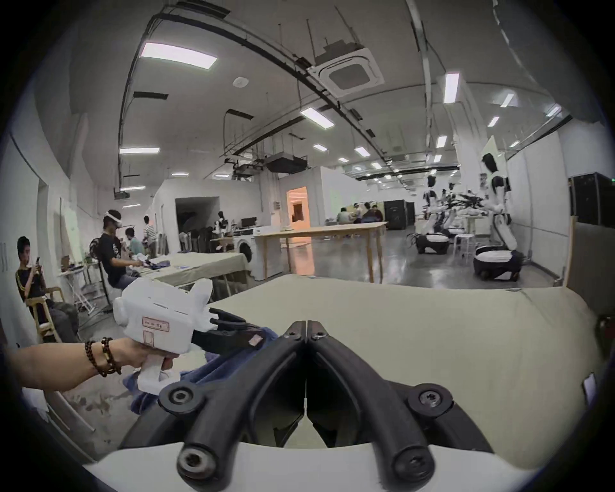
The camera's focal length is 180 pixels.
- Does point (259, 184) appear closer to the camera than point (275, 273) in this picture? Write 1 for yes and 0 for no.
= 0
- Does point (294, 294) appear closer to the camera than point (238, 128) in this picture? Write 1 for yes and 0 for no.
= 1
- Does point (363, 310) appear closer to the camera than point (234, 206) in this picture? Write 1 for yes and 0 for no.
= 1
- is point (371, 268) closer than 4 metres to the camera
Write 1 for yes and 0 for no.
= 1
